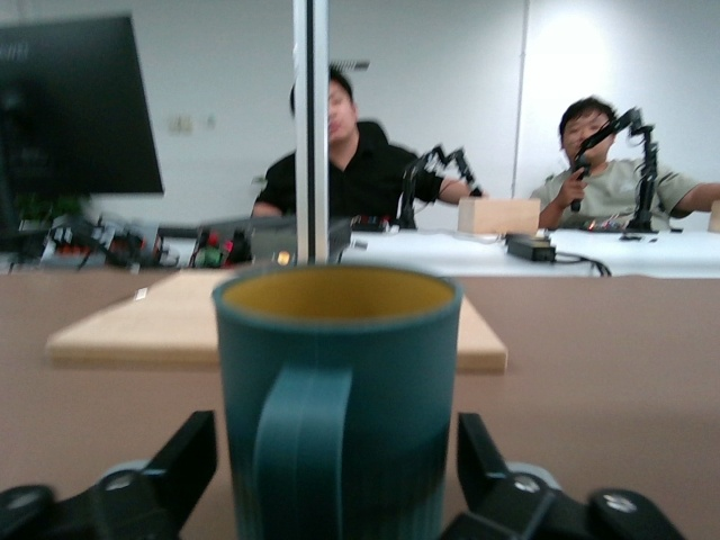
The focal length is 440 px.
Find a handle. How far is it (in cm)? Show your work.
Pixel: (295, 449)
Endpoints: (254, 449), (341, 455)
Apparent size = √((341 - 254)² + (455 - 449)²) = 87 px
Real size ≈ 1.9 cm
Depth = focal length · real size / apparent size = 440 · 1.9 / 87 = 9.6 cm
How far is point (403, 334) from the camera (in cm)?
11.1
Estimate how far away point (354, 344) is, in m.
0.11
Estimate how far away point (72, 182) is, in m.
0.86
